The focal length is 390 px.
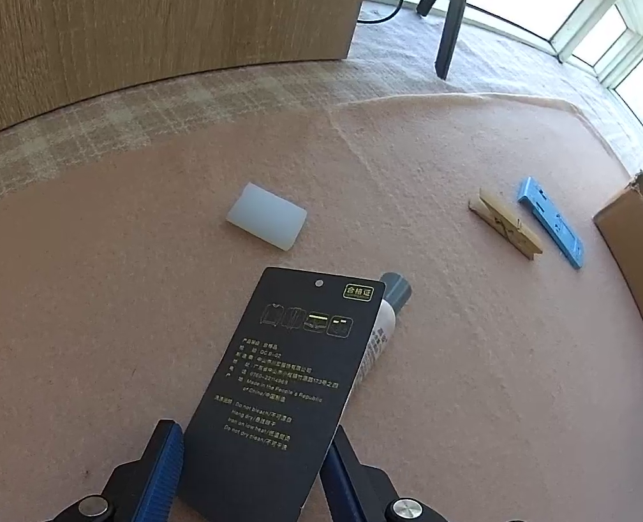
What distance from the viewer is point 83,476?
0.308 ft

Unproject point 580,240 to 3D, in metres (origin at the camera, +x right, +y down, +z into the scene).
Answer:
(0.225, -0.028, 0.287)

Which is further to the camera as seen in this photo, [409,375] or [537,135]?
[537,135]

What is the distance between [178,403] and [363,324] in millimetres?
67

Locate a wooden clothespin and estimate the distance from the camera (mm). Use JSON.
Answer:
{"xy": [507, 225], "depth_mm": 232}

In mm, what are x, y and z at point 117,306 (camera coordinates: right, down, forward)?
(-73, 15, 127)

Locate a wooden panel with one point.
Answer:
(57, 9)

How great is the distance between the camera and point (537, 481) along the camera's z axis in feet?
0.531

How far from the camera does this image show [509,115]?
358mm

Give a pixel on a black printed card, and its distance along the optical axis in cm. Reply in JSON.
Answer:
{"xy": [293, 391], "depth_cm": 11.4}

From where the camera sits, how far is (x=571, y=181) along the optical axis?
0.354 m

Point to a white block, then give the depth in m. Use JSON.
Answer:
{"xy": [266, 216], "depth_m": 0.157}

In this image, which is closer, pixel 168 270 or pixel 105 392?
pixel 105 392

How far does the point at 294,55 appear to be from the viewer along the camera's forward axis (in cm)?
24.6

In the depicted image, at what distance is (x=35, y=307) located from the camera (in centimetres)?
11.4

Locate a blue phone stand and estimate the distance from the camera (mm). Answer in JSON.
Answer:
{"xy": [552, 222], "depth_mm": 270}

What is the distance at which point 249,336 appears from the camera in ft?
0.439

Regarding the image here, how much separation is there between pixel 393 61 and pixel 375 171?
0.539 feet

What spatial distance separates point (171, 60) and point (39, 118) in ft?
0.258

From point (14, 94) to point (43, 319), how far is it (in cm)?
11.7

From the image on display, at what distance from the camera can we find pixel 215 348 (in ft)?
0.439

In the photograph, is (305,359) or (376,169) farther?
(376,169)

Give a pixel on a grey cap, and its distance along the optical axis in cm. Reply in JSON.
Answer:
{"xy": [397, 291], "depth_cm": 15.9}
